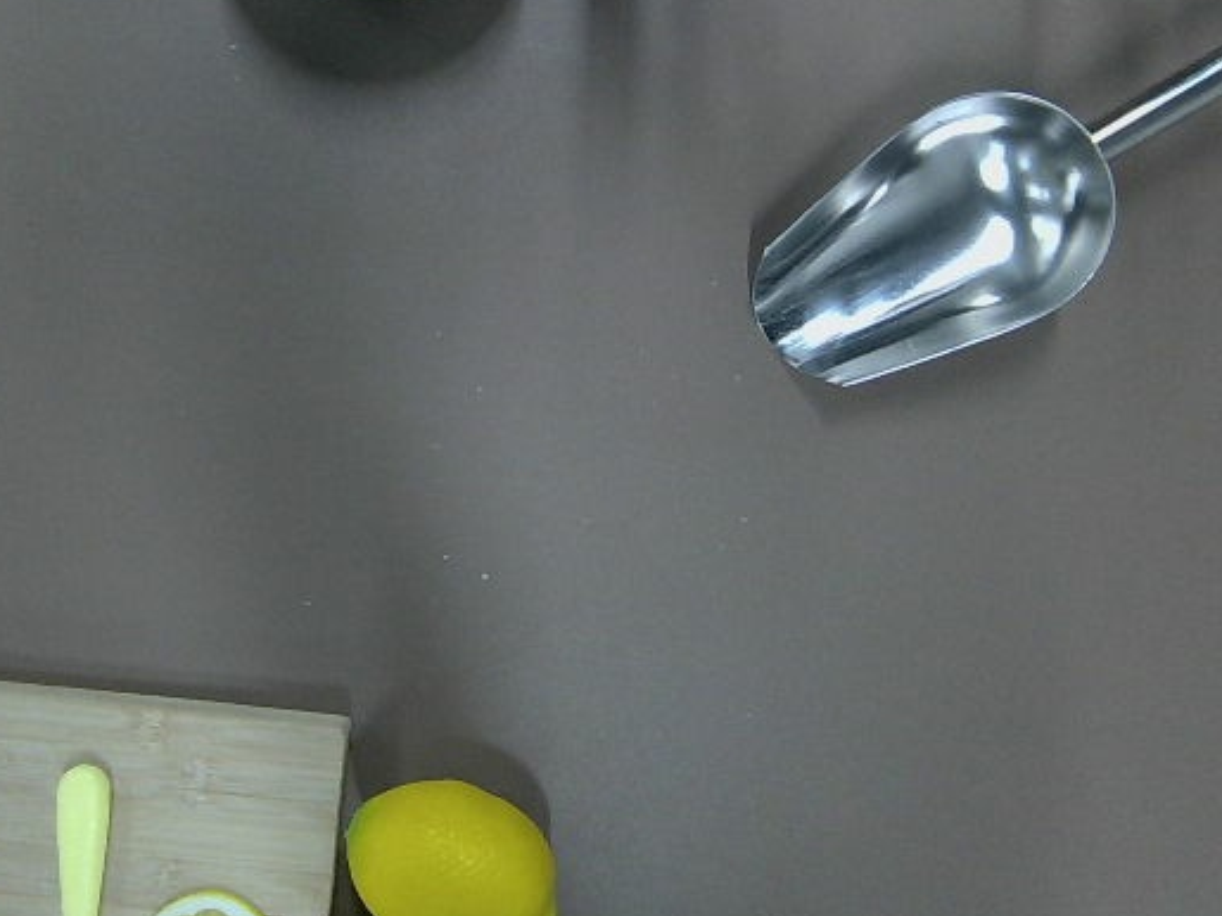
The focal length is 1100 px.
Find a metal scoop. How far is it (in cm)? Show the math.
Position in the image: (971, 221)
Edge pixels: (968, 95), (1069, 297)
Size in pixels = √((1069 - 968)² + (297 - 95)²) = 226 px
True size ≈ 9.4 cm
Distance from the camera = focal length × true size / size in pixels = 1100 × 9.4 / 226 = 45.8 cm
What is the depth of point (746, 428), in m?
0.49
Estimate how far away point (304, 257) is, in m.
0.49
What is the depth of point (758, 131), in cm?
49.2
